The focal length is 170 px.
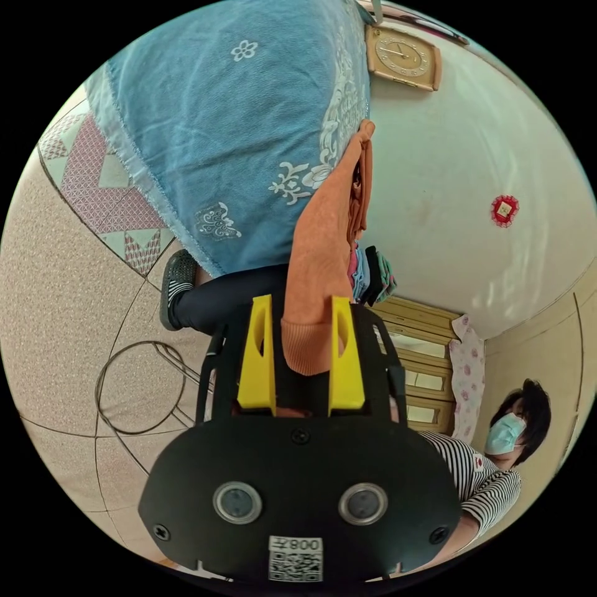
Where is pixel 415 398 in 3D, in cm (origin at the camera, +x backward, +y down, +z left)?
(-167.2, 118.1, -141.7)

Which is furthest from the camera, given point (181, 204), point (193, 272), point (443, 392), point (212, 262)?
point (443, 392)

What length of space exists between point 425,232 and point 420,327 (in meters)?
1.29

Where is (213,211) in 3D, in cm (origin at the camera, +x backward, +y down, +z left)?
(-25.7, -15.7, 15.0)

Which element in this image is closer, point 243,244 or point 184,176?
point 184,176

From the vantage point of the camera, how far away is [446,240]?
1218 mm

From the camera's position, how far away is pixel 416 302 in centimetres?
218.5

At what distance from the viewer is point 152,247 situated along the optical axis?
0.48 m

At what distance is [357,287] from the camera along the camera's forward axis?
1.39 m

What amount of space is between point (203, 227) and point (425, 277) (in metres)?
2.22

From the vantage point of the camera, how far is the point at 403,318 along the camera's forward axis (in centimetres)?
208.5

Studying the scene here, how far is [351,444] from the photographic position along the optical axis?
1.70 inches

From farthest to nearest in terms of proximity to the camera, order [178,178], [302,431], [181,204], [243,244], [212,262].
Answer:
[212,262] > [243,244] > [181,204] > [178,178] > [302,431]

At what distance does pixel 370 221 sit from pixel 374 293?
2.200 ft

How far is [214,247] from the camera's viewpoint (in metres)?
0.37

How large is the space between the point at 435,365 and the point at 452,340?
1.452ft

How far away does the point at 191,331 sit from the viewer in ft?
2.52

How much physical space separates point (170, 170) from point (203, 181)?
69 millimetres

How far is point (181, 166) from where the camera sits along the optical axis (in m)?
0.17

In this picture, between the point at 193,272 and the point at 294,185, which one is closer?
the point at 294,185

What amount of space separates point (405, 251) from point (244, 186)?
1.82m

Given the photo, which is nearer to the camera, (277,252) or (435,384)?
(277,252)

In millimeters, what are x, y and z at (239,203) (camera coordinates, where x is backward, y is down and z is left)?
(-235, -152, 93)
